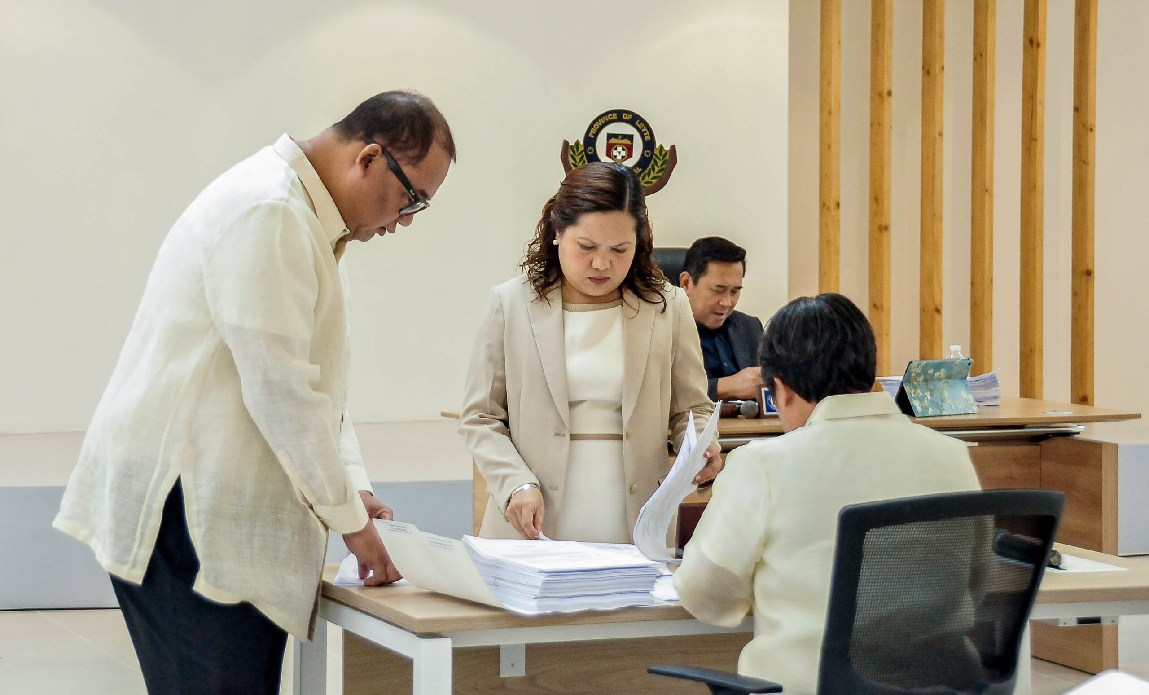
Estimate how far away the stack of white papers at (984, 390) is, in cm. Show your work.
Opposite edges: (984, 373), (984, 405)
True size across the line of sight ≈ 8.2 cm
Size in pixels = 405 - 373 = 32 px
Focal length ≈ 2730 px
Distance = focal length · true size / size in pixels = 2730 · 8.2 / 32 = 699.6 cm
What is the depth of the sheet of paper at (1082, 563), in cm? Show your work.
Opposite edges: (1051, 551), (1126, 569)
True size across the line of sight ≈ 13.7 cm
Size in pixels = √((1126 - 1051)² + (569 - 551)²) = 77 px
Distance = focal length · true size / size in pixels = 2730 · 13.7 / 77 = 485.7 cm
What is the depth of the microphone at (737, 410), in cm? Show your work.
Opposite edges: (720, 409), (759, 409)
True size across the line of sight ≈ 9.3 cm
Size in pixels = 759 - 720 = 39 px
Distance = focal length · true size / size in pixels = 2730 · 9.3 / 39 = 651.0 cm
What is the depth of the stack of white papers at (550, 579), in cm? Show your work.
Opposite edges: (471, 558), (662, 567)
True size across the line of sight ≈ 32.1 cm
Size in pixels = √((662 - 471)² + (567 - 558)²) = 191 px
Distance = focal length · true size / size in pixels = 2730 · 32.1 / 191 = 458.8 cm
